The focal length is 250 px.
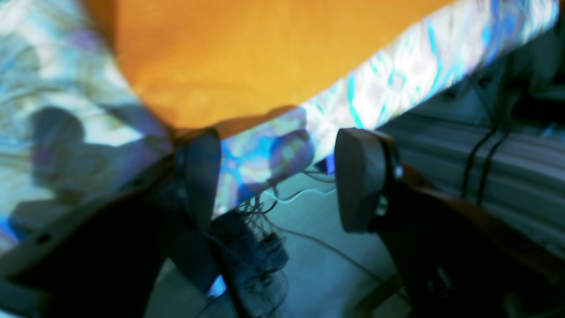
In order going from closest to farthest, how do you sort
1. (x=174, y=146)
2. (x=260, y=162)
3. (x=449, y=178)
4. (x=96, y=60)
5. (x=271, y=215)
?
1. (x=96, y=60)
2. (x=174, y=146)
3. (x=260, y=162)
4. (x=449, y=178)
5. (x=271, y=215)

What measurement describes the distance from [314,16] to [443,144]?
0.653ft

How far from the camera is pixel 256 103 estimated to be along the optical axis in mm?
121

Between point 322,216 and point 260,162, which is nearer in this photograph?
point 260,162

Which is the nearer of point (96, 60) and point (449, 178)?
point (96, 60)

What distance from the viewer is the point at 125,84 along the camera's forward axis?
9.5 cm

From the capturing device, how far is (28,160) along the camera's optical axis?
0.292 ft

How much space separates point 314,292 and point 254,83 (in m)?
1.465

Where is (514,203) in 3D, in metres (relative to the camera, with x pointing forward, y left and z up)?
(0.209, -0.202, -0.039)

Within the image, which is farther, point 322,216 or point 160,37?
point 322,216

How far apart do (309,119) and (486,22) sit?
17.8 centimetres

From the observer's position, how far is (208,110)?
11.2 cm

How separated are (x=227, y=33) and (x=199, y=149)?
55mm

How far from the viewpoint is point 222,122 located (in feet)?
0.381

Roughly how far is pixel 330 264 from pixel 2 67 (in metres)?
1.445

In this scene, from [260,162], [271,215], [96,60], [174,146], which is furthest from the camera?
[271,215]

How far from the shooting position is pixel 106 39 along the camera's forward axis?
0.288 ft

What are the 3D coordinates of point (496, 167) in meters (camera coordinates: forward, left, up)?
(0.212, -0.188, -0.007)

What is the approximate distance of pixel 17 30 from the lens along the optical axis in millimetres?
77

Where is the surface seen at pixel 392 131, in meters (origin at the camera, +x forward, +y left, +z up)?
(0.286, -0.129, 0.032)

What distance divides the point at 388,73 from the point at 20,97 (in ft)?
0.584

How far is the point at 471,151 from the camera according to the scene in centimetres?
22.8

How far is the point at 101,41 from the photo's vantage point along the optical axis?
87 millimetres
